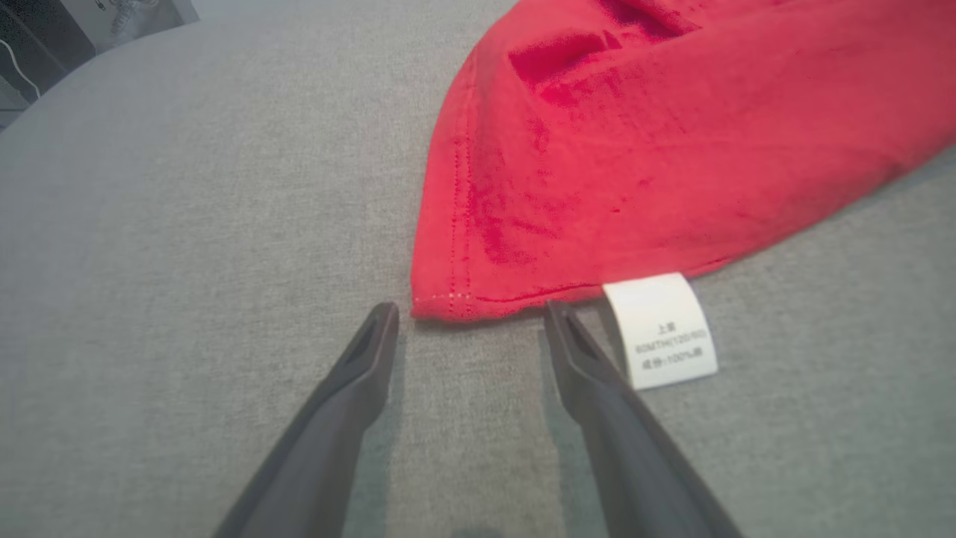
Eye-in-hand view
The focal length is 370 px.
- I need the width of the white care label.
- 24 mm
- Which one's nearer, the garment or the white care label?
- the white care label
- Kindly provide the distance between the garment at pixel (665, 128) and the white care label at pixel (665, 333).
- 78 mm
